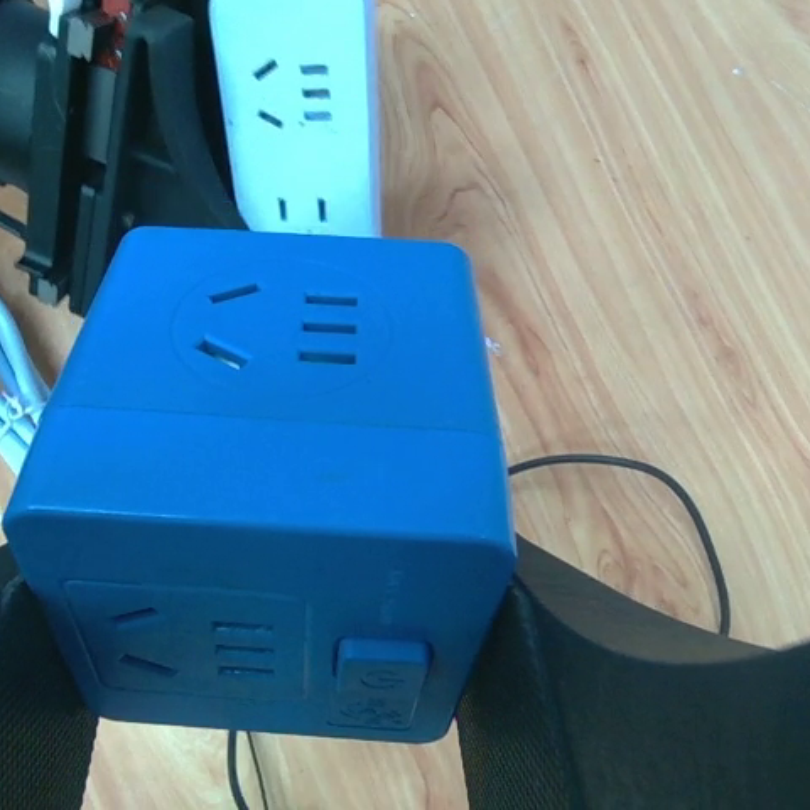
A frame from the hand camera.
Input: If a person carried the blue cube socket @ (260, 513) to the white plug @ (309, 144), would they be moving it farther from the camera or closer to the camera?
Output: Farther
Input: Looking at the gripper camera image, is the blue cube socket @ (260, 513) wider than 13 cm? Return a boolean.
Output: False
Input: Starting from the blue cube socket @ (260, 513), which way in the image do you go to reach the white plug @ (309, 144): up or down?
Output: Up
